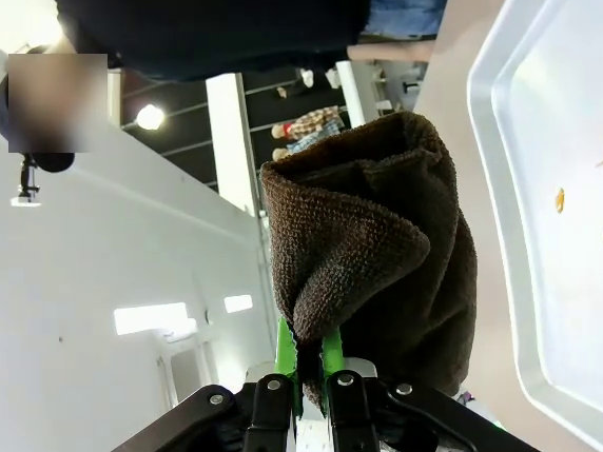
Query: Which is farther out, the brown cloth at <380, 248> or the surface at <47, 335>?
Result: Looks like the surface at <47, 335>.
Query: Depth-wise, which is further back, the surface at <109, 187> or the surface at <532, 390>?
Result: That's the surface at <109, 187>.
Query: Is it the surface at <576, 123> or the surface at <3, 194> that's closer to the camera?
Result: It looks like the surface at <576, 123> is nearer.
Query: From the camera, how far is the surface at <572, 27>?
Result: 200 millimeters from the camera.
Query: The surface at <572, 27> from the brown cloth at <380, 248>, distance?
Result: My estimate is 240 millimeters.
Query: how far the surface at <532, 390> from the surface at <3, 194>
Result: Looks like 2256 millimeters.
